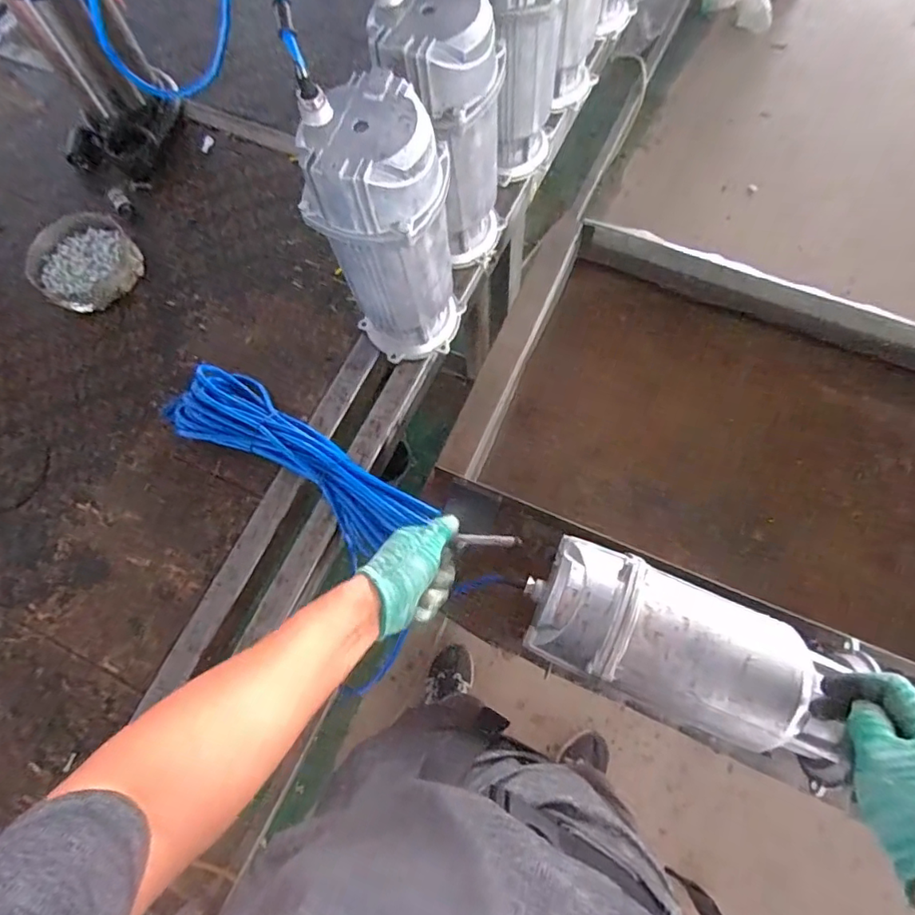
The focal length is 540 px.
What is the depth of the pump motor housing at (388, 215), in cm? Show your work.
Edges: (377, 67), (397, 363)
Real span ≈ 32.6 cm
Span in pixels = √((397 − 377)² + (363 − 67)²) = 297 px
Depth = focal length × real span ÷ span in pixels = 540 × 32.6 ÷ 297 = 59.3 cm
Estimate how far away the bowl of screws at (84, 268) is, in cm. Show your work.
Edges: (37, 291), (122, 226)
Real span ≈ 15.3 cm
Span in pixels = √((122 − 37)² + (291 − 226)²) = 107 px
Depth = focal length × real span ÷ span in pixels = 540 × 15.3 ÷ 107 = 77.2 cm
